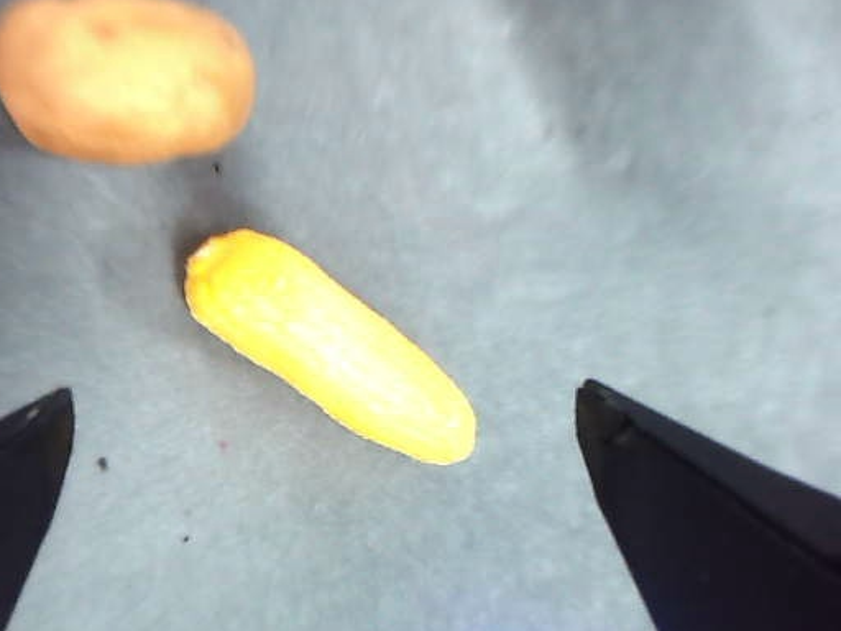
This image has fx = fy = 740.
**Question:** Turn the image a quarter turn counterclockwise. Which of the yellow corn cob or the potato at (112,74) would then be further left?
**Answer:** the potato

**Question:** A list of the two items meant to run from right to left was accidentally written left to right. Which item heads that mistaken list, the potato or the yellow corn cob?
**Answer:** the potato

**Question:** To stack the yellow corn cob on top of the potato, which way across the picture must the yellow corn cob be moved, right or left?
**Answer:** left

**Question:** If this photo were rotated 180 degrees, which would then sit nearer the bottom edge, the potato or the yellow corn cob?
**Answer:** the potato

